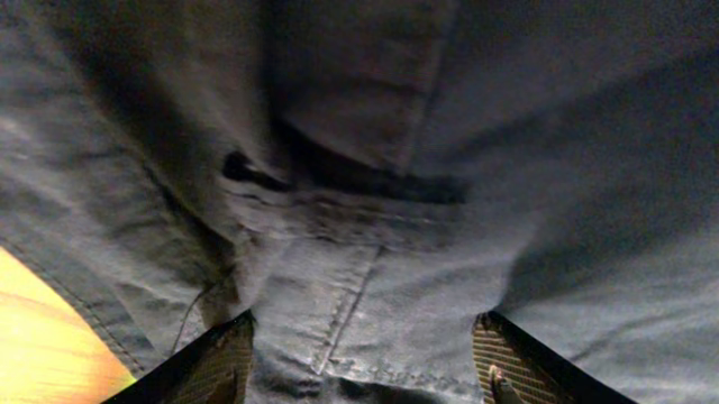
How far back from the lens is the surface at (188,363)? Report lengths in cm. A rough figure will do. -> 7 cm.
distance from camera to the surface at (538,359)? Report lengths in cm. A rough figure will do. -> 7 cm.
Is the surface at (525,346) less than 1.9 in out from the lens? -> No.
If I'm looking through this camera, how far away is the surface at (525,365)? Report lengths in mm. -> 69 mm.
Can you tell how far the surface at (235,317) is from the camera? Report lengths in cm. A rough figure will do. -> 10 cm.
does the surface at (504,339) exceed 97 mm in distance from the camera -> No.
